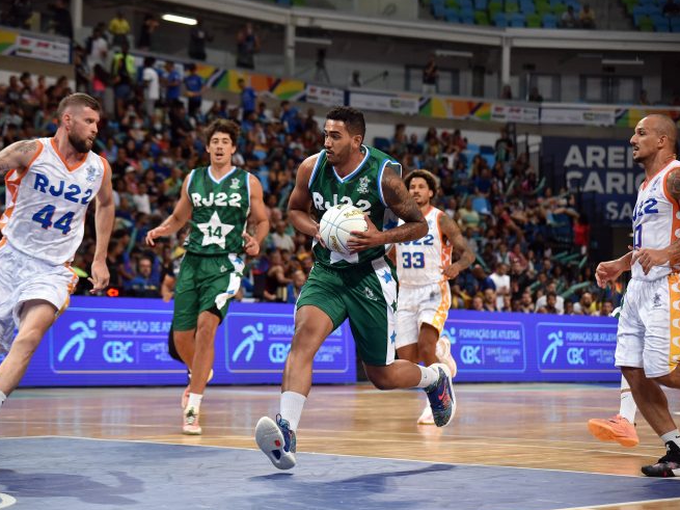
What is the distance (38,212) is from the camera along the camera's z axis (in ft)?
23.6

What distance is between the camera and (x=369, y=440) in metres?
8.82

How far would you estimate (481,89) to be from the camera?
3891 centimetres

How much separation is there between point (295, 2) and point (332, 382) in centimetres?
1898

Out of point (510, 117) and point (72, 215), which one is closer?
point (72, 215)

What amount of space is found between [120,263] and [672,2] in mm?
28702

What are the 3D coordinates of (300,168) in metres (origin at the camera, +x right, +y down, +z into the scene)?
(-0.26, -0.57, 7.31)

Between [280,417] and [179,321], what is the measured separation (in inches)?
150

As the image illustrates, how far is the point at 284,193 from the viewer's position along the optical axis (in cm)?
2466

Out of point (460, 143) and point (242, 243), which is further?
point (460, 143)

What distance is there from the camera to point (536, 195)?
108ft

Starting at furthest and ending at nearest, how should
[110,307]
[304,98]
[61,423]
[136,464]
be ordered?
1. [304,98]
2. [110,307]
3. [61,423]
4. [136,464]

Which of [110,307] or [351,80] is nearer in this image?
[110,307]

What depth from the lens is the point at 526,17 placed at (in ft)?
128

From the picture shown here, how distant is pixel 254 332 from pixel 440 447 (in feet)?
30.4

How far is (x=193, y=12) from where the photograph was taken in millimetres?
33056

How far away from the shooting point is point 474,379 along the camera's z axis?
2034 cm

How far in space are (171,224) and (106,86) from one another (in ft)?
51.4

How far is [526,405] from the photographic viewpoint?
46.8 feet

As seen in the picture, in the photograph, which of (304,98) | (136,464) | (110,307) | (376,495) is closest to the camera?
(376,495)

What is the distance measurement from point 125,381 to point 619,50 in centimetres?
2763

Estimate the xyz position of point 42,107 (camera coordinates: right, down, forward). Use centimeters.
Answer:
(-608, -301, 2225)

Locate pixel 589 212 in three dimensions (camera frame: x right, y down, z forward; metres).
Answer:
(8.13, -1.39, 35.95)
